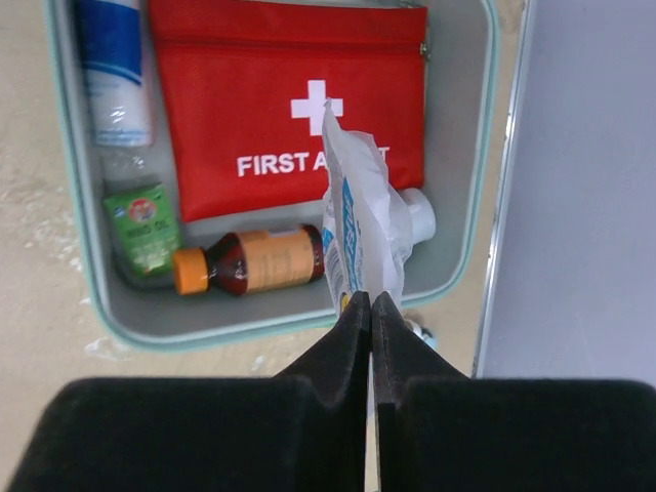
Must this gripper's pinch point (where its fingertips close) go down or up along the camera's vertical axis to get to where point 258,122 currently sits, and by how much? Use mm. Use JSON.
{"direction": "up", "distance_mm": 99}

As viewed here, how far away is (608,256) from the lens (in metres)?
0.39

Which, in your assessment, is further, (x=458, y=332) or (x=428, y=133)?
(x=458, y=332)

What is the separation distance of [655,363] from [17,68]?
50.4 cm

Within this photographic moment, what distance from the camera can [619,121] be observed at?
13.95 inches

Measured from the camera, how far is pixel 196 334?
0.895 ft

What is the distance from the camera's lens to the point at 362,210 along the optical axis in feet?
0.46

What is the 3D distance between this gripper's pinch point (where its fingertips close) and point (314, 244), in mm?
174

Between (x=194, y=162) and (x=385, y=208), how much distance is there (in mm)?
191

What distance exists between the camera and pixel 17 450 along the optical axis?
13.19 inches

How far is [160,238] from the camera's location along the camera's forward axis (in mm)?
298

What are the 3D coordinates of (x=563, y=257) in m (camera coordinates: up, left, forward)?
(-0.012, -0.240, 0.431)

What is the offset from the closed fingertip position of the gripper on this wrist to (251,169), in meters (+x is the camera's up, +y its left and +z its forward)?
(0.069, 0.065, 0.159)

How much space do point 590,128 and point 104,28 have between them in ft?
1.25

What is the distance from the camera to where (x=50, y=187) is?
0.961 ft

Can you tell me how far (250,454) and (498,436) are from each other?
0.02 meters

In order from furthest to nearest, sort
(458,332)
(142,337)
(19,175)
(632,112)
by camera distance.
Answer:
(458,332), (632,112), (19,175), (142,337)

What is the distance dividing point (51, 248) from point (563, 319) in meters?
0.45

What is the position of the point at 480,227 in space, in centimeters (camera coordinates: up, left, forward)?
(2.0, -15.9, 45.2)

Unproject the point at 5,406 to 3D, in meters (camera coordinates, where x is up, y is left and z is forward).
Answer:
(-0.109, 0.218, 0.323)

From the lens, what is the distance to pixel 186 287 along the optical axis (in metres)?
0.29

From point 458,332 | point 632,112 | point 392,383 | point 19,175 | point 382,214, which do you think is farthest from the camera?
point 458,332

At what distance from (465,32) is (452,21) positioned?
1.5cm

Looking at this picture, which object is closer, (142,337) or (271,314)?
(142,337)

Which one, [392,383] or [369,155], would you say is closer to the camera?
[392,383]

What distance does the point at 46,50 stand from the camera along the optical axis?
27.2 centimetres

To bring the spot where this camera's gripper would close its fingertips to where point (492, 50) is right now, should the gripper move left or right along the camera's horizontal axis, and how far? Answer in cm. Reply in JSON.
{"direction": "right", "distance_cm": 9.6}
